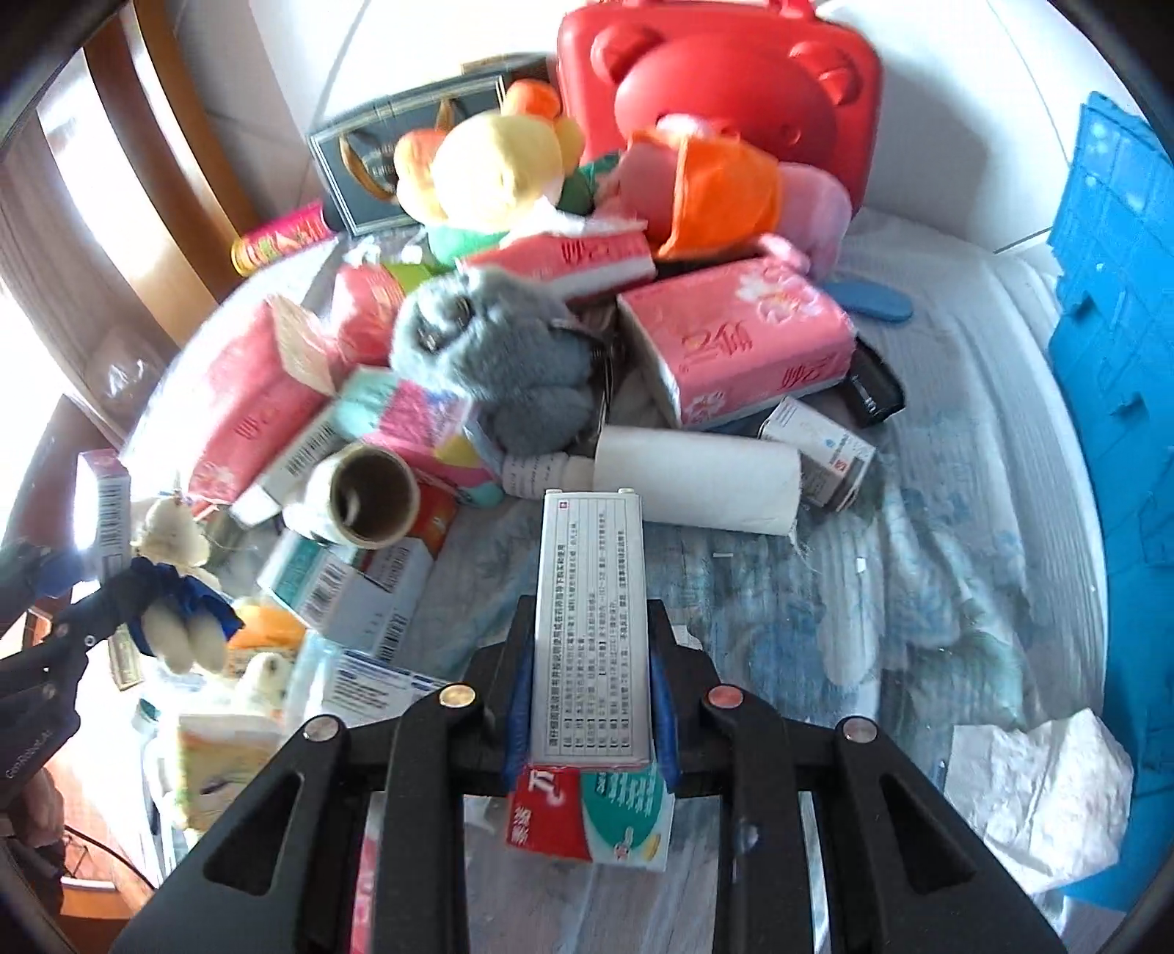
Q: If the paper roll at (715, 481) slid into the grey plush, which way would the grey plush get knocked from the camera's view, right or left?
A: Left.
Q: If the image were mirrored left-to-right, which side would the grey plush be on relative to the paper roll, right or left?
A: Right.
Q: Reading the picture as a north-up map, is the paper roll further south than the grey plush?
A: Yes.
